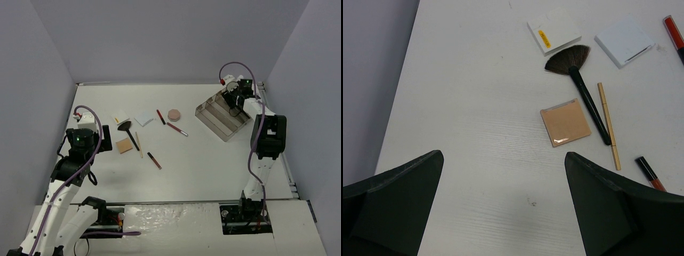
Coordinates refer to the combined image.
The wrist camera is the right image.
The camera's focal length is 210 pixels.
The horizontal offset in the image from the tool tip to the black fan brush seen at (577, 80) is 11.9 centimetres right.
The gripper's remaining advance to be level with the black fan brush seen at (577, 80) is 21.5 centimetres.
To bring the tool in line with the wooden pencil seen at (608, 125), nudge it right.
